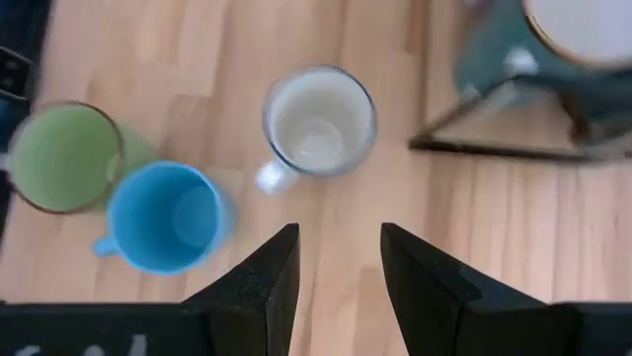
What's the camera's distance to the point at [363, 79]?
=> The point at [363, 79] sits about 363mm away.
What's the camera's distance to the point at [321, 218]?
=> The point at [321, 218] sits about 346mm away.
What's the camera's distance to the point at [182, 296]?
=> The point at [182, 296] sits about 334mm away.
